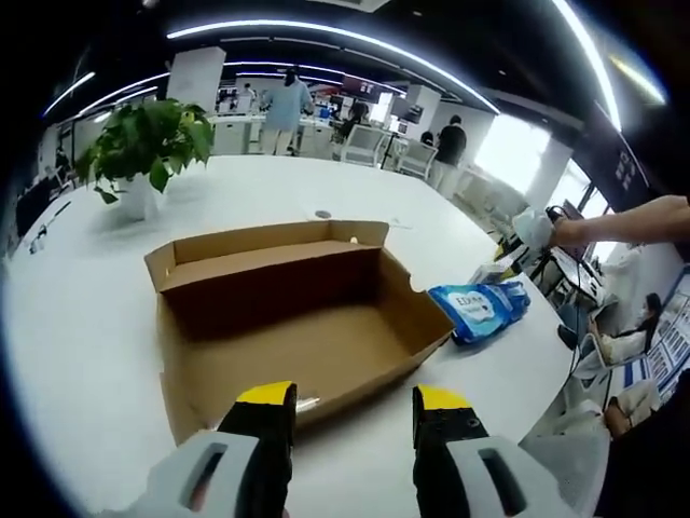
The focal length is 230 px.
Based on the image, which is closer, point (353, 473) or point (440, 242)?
point (353, 473)

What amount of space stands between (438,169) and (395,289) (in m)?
3.315

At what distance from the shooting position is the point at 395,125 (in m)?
2.917

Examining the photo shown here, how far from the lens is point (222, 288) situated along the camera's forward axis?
21.5cm

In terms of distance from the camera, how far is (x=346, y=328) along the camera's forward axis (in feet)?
1.008

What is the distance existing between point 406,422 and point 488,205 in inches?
168.31

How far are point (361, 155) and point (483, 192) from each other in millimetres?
2526

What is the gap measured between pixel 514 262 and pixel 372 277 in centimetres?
33.0

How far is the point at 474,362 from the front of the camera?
318mm

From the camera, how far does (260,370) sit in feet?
0.749

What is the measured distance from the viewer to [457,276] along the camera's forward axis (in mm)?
490

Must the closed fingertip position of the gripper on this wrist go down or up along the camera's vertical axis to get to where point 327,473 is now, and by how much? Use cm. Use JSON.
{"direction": "down", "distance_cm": 14.0}

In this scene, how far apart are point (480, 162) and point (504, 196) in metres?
1.182

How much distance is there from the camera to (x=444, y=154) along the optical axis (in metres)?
2.683

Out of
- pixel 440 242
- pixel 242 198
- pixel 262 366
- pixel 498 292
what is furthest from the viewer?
pixel 440 242

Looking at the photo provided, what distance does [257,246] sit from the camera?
1.158 feet

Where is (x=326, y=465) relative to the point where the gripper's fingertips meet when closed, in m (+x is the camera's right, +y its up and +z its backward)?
(-0.026, -0.134, -0.047)

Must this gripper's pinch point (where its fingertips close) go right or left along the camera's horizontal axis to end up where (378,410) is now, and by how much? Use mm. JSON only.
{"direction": "right", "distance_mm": 30}

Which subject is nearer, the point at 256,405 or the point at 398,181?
the point at 256,405

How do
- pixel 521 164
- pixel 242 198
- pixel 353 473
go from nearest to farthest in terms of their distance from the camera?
pixel 353 473, pixel 242 198, pixel 521 164

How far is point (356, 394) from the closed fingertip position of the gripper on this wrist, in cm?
7.8

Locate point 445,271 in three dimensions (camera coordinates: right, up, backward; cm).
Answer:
(20.8, 2.3, -49.2)

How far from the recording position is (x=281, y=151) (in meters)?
2.314

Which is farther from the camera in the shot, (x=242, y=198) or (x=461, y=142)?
(x=461, y=142)

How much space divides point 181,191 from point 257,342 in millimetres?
551

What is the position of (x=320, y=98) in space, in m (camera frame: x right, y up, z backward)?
(-0.819, 4.356, -4.084)

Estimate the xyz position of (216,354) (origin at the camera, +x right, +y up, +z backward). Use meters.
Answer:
(-0.164, -0.086, -0.222)
